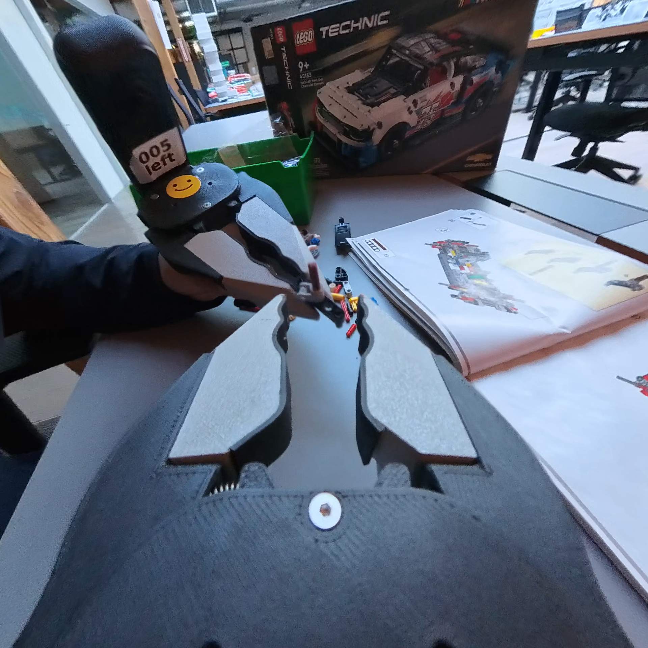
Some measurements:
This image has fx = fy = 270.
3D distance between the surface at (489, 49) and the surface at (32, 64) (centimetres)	501.8
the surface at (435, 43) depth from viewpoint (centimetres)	44.0
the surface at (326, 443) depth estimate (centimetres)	19.1
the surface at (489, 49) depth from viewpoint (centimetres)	42.7
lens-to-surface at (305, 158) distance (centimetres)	40.9
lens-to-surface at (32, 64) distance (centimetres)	303.5
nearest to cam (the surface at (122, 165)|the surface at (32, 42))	surface at (122, 165)
